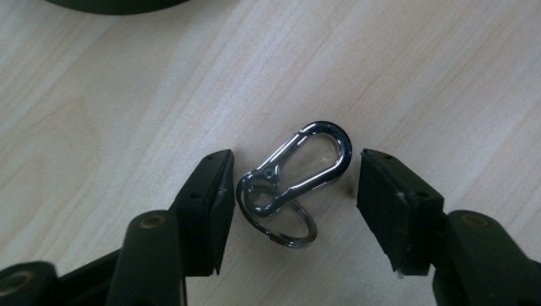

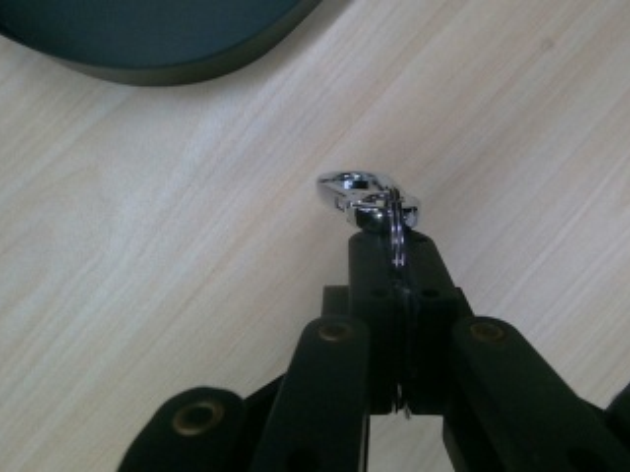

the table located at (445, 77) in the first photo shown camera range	11.1 centimetres
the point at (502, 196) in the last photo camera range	18.7 centimetres
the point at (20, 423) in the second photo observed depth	18.5 centimetres
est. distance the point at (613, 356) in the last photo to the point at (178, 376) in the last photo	20.9 centimetres
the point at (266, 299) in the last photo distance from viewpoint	18.5 centimetres
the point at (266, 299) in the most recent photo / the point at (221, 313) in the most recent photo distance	2.0 centimetres
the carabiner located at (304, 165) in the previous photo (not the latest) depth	11.2 centimetres
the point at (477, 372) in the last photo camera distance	6.2 centimetres
